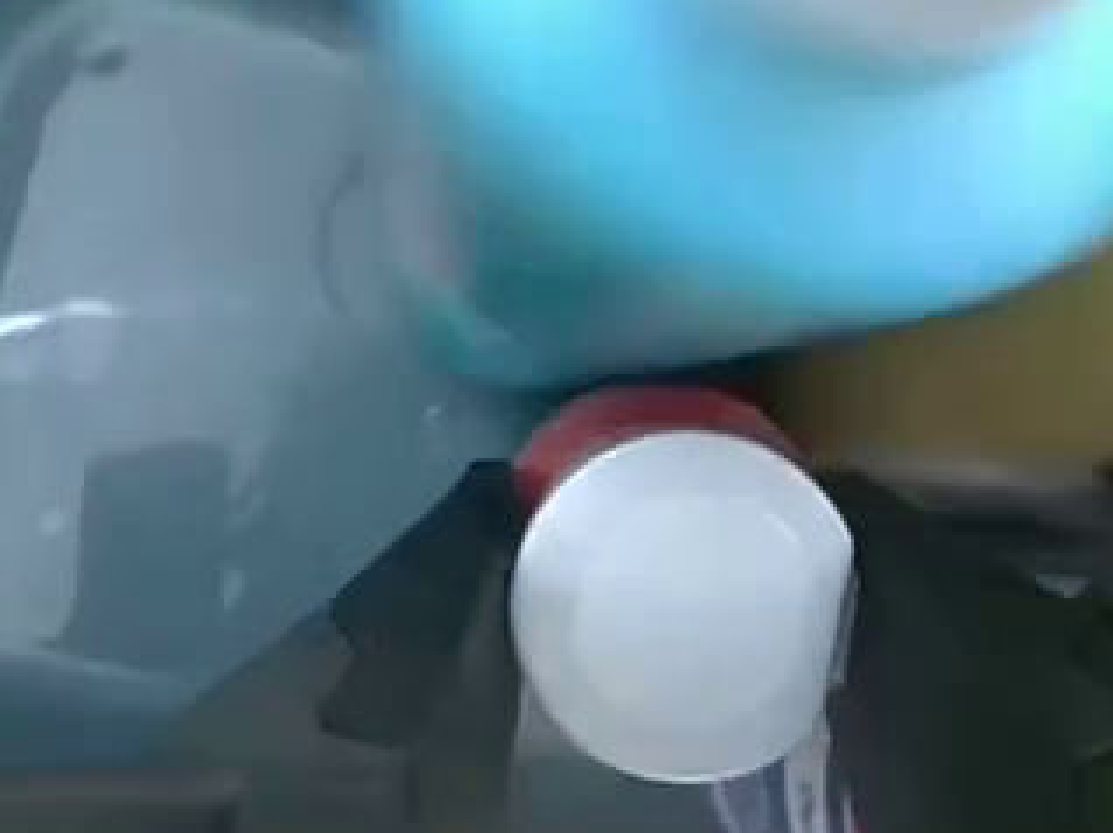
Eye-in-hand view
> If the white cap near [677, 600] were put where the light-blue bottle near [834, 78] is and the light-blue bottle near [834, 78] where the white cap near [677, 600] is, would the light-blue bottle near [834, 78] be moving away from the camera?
Yes
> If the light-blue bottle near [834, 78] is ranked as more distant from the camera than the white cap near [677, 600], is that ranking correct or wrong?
Wrong
